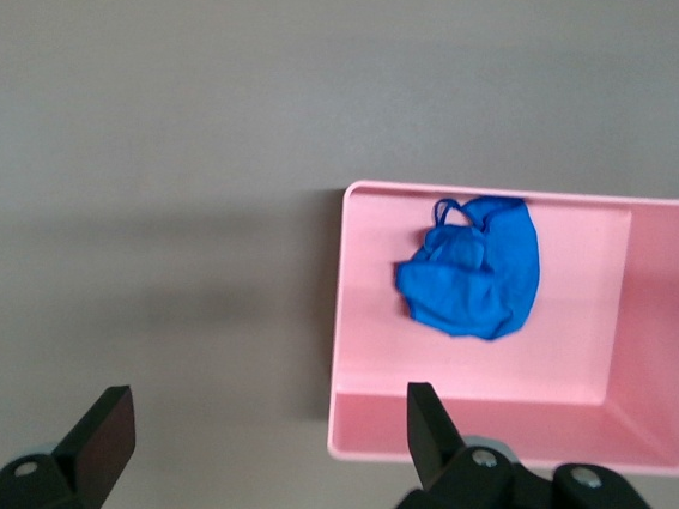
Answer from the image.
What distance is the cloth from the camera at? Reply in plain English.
The depth is 0.439 m.

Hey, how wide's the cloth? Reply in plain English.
Roughly 0.145 m.

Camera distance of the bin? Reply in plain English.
About 0.487 m.

